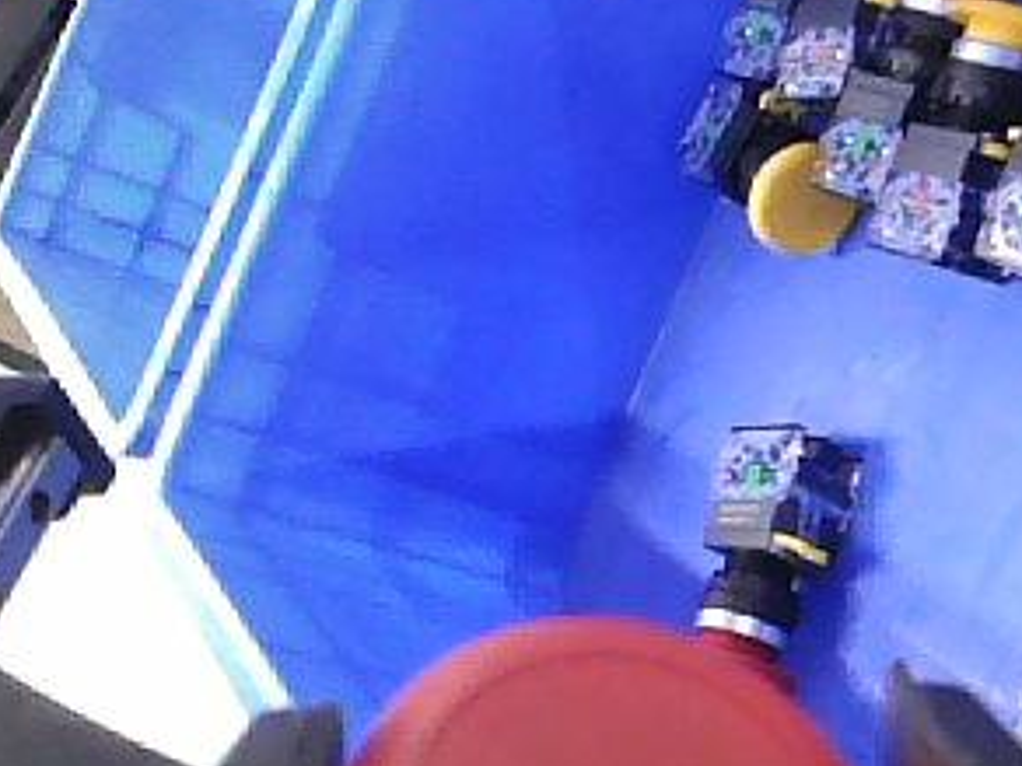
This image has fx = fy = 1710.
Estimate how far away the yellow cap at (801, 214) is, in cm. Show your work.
True size: about 3.8 cm
Endpoints: (768, 163), (825, 251)
Apparent size = sqrt((825 - 768)^2 + (251 - 163)^2) = 105 px
Depth = focal length * true size / apparent size = 1710 * 3.8 / 105 = 61.9 cm
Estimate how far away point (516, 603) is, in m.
0.65
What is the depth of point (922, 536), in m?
0.52
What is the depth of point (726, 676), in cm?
11.0
